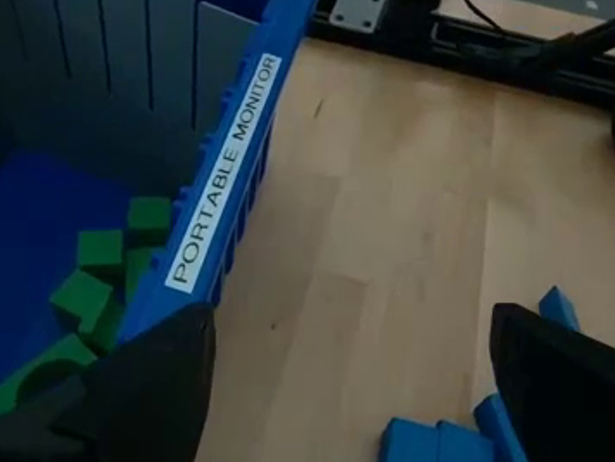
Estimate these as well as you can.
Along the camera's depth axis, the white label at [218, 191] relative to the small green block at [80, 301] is closer.
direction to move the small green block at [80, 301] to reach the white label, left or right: right
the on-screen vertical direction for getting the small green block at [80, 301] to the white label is up
